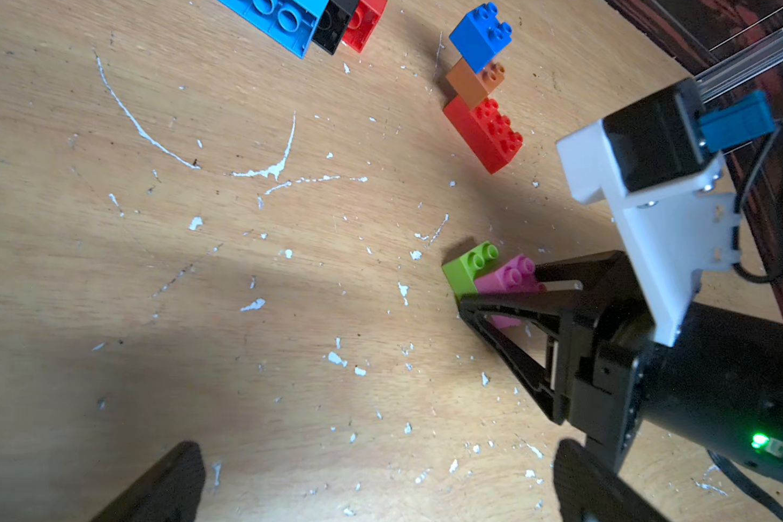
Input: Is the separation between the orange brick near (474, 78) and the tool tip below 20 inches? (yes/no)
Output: yes
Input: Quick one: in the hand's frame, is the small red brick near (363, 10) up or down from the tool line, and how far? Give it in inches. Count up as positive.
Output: 4.5
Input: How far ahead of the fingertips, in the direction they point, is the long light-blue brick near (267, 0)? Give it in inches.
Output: 7.7
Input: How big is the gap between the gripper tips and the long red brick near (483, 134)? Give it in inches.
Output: 9.7
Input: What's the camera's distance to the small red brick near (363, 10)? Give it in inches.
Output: 9.4
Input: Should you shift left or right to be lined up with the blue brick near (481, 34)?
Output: right
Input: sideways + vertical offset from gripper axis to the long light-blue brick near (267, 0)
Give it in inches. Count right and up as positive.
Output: [-2.4, 4.6]
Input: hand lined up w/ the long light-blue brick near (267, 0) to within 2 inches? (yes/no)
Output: no
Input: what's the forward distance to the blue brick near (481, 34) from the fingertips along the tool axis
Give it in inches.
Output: 8.4
